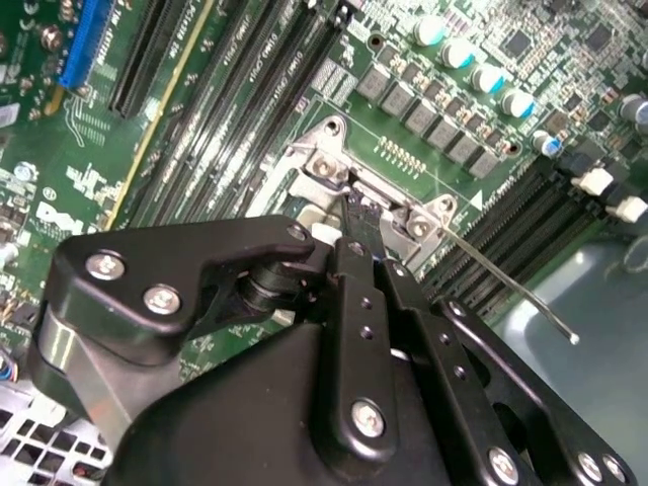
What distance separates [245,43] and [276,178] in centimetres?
4.9

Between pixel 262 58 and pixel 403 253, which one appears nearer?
pixel 262 58

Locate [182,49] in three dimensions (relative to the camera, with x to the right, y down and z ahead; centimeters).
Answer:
(-4.8, -6.5, 13.6)

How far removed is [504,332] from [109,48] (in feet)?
0.659

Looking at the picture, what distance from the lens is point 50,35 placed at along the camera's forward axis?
0.372 ft

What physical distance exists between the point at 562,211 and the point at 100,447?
0.296 meters

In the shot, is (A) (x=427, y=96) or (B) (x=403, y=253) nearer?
(A) (x=427, y=96)

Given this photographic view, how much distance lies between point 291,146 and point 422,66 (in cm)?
5.5

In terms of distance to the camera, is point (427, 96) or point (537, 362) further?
point (537, 362)

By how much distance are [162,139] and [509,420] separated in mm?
146

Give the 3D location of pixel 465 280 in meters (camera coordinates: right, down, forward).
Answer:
(0.065, 0.019, 0.181)

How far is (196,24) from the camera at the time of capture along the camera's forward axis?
0.132 metres

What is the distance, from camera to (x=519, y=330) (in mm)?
185

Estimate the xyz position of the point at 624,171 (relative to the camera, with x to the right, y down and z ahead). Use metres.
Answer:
(0.112, -0.025, 0.148)

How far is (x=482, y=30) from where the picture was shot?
0.133 meters

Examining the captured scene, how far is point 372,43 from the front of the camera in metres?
0.136

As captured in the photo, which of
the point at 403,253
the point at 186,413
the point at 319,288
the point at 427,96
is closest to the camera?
the point at 186,413

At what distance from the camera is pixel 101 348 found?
0.224 feet

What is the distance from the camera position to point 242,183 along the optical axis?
160mm

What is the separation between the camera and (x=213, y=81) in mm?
140

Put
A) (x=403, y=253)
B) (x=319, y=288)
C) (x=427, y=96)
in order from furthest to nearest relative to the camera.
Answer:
(x=403, y=253), (x=427, y=96), (x=319, y=288)

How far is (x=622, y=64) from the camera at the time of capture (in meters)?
0.137

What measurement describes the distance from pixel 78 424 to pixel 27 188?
17.0 cm
